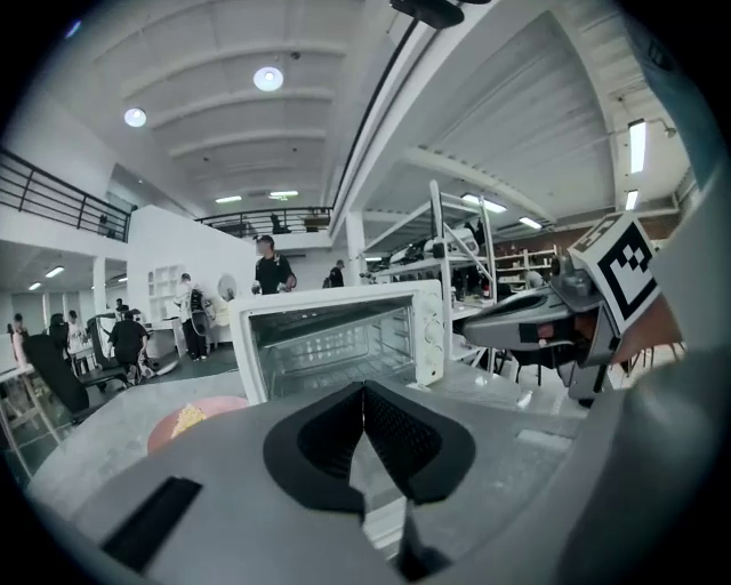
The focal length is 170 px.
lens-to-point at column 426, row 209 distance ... 118 cm
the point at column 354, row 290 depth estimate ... 30 cm
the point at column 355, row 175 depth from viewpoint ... 222 cm
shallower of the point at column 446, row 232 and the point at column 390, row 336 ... the point at column 390, row 336
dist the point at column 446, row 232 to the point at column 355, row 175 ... 182 cm
